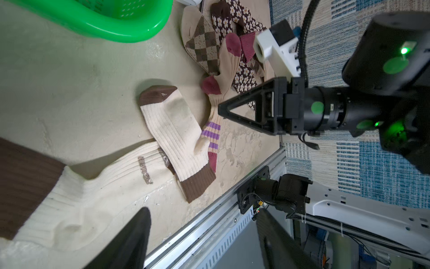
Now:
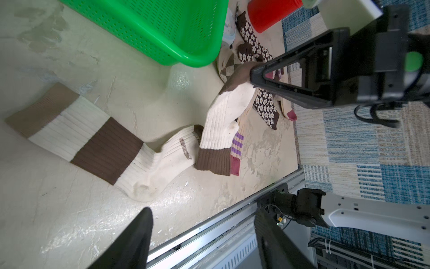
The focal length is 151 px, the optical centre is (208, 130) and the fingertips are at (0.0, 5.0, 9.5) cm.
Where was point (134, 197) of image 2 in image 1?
[53, 246]
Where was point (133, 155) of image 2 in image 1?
[48, 186]
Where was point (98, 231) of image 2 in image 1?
out of view
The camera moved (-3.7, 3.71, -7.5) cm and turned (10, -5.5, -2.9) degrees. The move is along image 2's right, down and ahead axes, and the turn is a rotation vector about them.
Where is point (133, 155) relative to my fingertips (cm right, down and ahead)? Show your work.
Match in image 1: (48, 186)
Lens distortion: small
With the camera's turn undone = (48, 186) rotated by (-10, 5.5, 2.9) degrees = (63, 203)
Shift in x = 63 - 133 = -70 px
Pixels from centre = 63 - 208 = -145 px
Depth = (focal length * move right - pixels from centre * move ahead) / shift = (151 * (-3.7) - (-145) * (-7.5)) / (-70) = (-558.7 - 1087.5) / (-70) = -1646.2 / (-70) = 23.5 cm
Right of the camera ≈ -11.7 cm
Down from the camera ≈ 3.6 cm
Offset = (right, down, depth) - fingertips = (-11.7, 3.6, 23.5) - (0.0, 5.0, 9.5) = (-11.7, -1.4, 14.0) cm
Is that point where the fingertips would close? no
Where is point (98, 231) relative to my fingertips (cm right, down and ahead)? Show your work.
Match in image 1: out of view, so can't triangulate
Estimated depth ≈ 20.5 cm
Right of the camera ≈ -15.0 cm
Down from the camera ≈ 12.8 cm
Offset = (right, down, depth) - fingertips = (-15.0, 12.8, 20.5) - (0.0, 5.0, 9.5) = (-15.0, 7.8, 11.0) cm
Is that point where the fingertips would close? no
